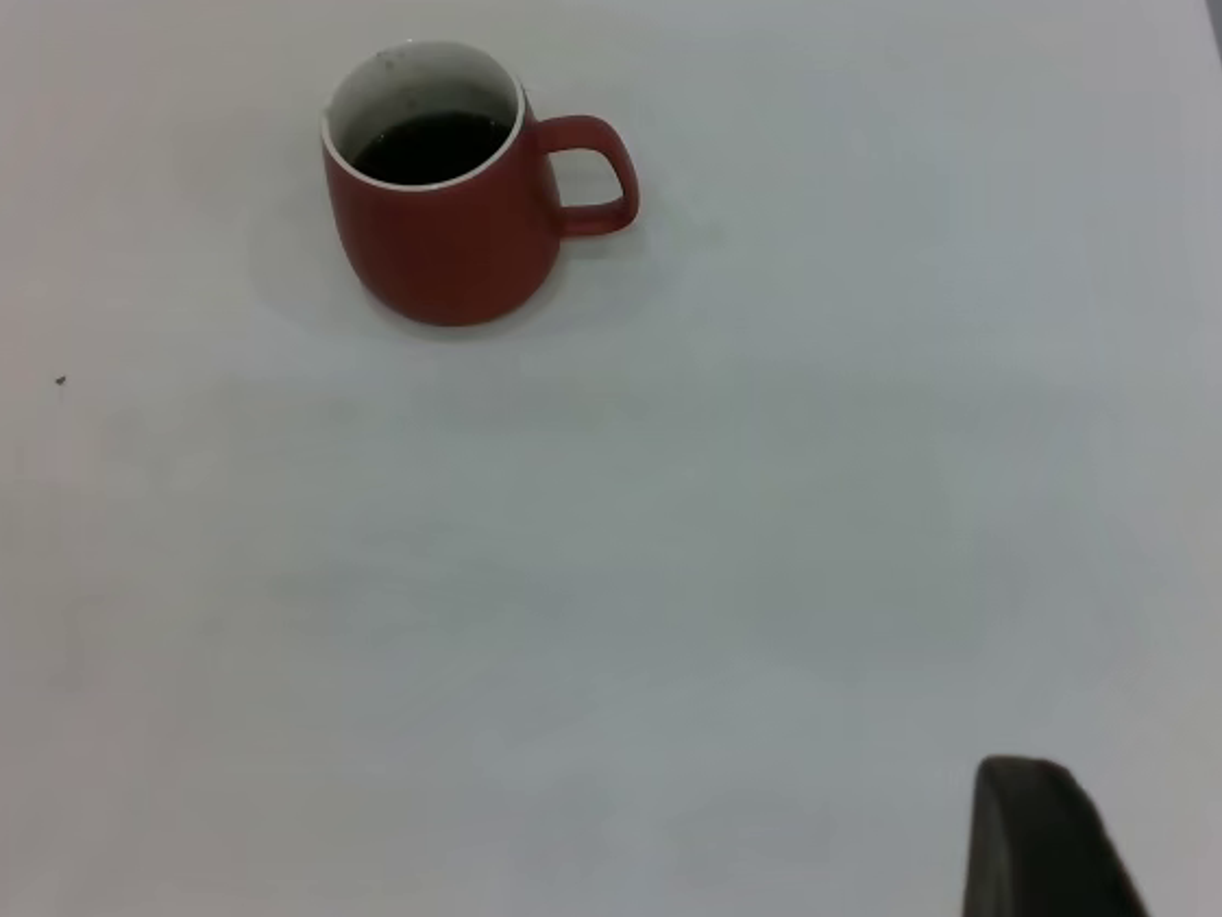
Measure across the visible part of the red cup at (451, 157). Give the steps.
True size ≈ 11.4 cm
Edge pixels: (375, 56), (544, 281)
Size in pixels = √((544 - 375)² + (281 - 56)²) = 281 px
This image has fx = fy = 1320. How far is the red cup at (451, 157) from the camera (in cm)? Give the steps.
Depth = focal length · true size / size in pixels = 1320 · 11.4 / 281 = 53.6 cm
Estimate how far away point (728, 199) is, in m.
0.599
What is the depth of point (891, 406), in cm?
54.4
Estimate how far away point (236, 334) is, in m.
0.569
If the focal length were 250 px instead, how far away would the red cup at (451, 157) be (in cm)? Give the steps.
Depth = focal length · true size / size in pixels = 250 · 11.4 / 281 = 10.1 cm
